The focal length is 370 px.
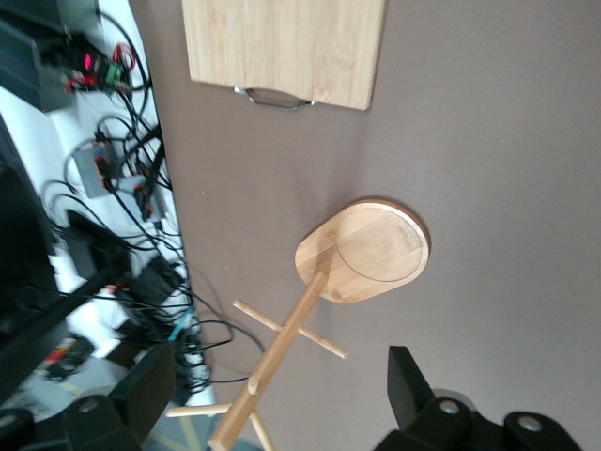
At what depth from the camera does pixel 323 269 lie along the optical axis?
1.851 feet

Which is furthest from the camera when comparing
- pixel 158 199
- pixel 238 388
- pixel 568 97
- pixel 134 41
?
pixel 238 388

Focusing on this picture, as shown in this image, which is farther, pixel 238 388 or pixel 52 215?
pixel 238 388

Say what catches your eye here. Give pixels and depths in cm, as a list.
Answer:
- cutting board (283,48): 40.5 cm
- tipped mug tree (362,252): 51.6 cm

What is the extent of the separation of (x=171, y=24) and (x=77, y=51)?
177 mm

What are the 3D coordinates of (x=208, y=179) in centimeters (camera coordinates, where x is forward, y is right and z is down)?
(58.4, -15.3, -8.0)

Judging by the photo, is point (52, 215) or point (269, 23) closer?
point (269, 23)

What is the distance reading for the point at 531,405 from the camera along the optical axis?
54.7 cm

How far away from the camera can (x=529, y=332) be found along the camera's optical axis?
0.483 m

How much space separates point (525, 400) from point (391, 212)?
370mm

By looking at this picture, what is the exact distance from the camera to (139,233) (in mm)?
730

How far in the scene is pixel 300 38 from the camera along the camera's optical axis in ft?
1.284

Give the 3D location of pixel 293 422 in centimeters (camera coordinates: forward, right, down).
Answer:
(89.4, -2.5, 47.6)

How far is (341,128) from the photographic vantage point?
44.5 centimetres

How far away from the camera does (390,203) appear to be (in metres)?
0.465

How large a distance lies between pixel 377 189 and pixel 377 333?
26.4 centimetres

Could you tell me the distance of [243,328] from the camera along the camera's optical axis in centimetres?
76.5

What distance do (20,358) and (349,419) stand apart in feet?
2.068
